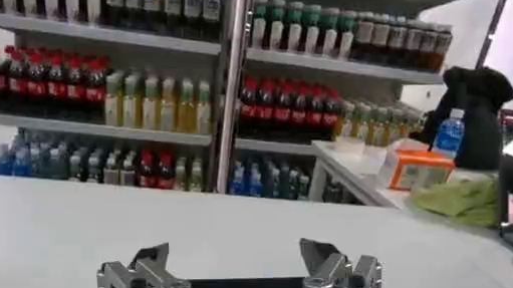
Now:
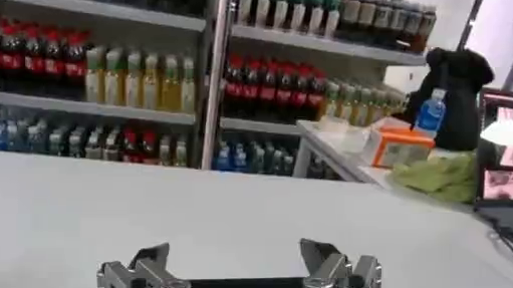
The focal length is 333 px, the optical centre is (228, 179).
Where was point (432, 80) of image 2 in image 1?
[450, 99]
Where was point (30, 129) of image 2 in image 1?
[52, 151]
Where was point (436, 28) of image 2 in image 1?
[452, 47]
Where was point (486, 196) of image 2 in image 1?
[511, 220]
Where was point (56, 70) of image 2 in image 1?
[77, 95]
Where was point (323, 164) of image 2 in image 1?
[340, 184]
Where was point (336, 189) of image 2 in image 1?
[352, 212]
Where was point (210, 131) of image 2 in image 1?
[225, 153]
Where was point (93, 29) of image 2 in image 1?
[113, 56]
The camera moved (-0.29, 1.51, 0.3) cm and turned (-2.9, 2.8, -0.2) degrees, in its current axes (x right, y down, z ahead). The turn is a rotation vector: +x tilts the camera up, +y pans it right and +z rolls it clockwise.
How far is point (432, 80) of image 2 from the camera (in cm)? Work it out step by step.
In image 1: (450, 99)
Lens distortion: small
With the camera's turn undone = (450, 99) rotated by (2.9, -2.8, 0.2) degrees = (430, 84)
Disparity in y = 84 - 80 = 4 px, too small to triangulate
Estimated depth ~ 121.9 cm
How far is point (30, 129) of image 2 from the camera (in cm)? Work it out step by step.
In image 1: (52, 151)
Lens distortion: small
With the camera's turn undone = (52, 151) rotated by (2.9, -2.8, 0.2) degrees = (30, 132)
Disparity in y = 132 - 129 = 3 px, too small to triangulate
Estimated depth ~ 130.4 cm
